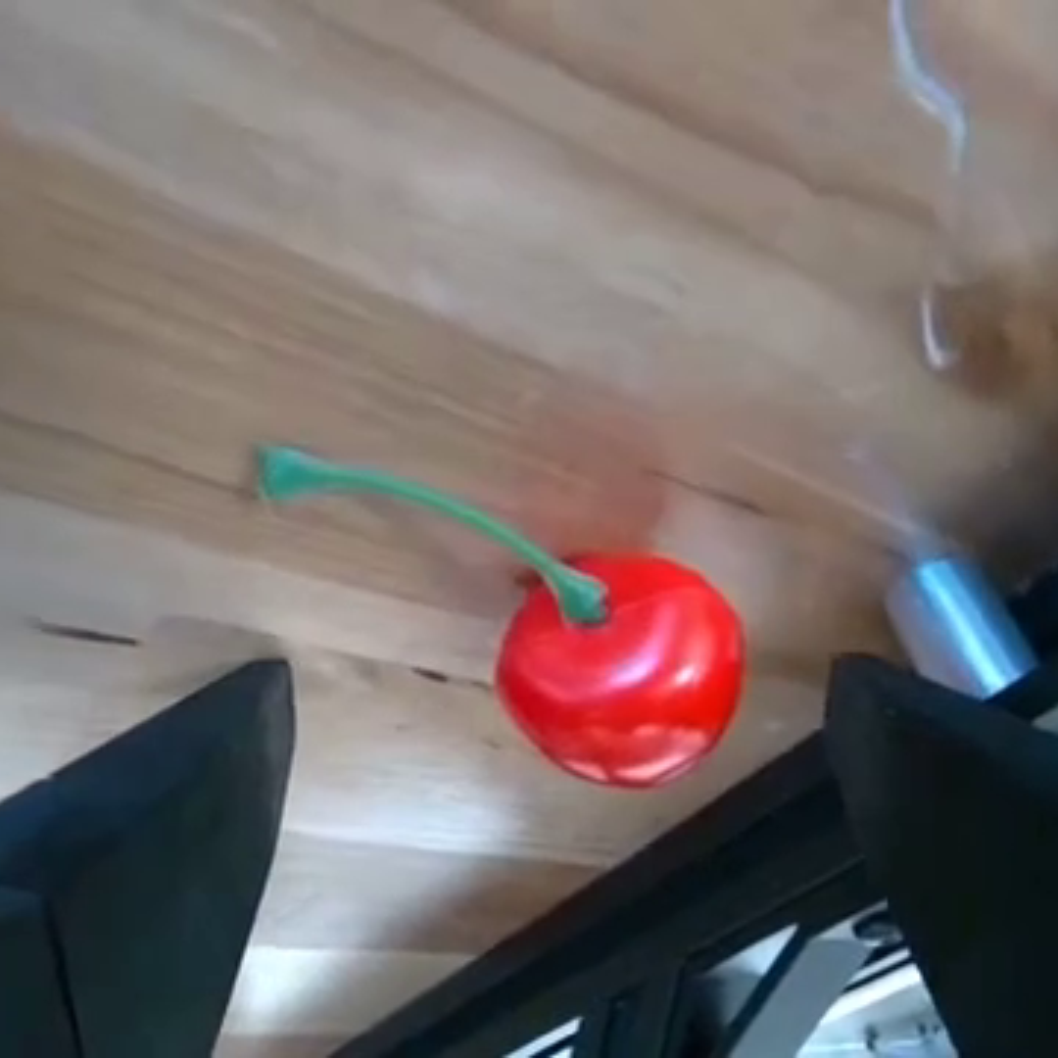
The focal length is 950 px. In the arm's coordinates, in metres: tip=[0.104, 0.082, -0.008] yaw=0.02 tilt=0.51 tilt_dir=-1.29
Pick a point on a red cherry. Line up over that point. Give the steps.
Red cherry: at (618, 689)
Going straight down, the gripper lands at: (569, 692)
Gap right in the image ~ 0.003 m
Gap up in the image ~ 0.008 m
Image right, in the arm's axes = (cos(yaw), sin(yaw)) = (cos(0.02), sin(0.02)) = (1.000, 0.020)
Image up, in the arm's axes = (-sin(yaw), cos(yaw)) = (-0.020, 1.000)
Move = gap right * image right + gap up * image up = 0.003 * (1.000, 0.020) + 0.008 * (-0.020, 1.000) = (0.003, 0.008) m
Goal = tip + move = (0.104, 0.082) + (0.003, 0.008) = (0.107, 0.090) m
Distance to move = sqrt(0.003**2 + 0.008**2) = 0.009 m
Lined up before the move (within 0.02 m)? 0.009 < 0.02, so yes
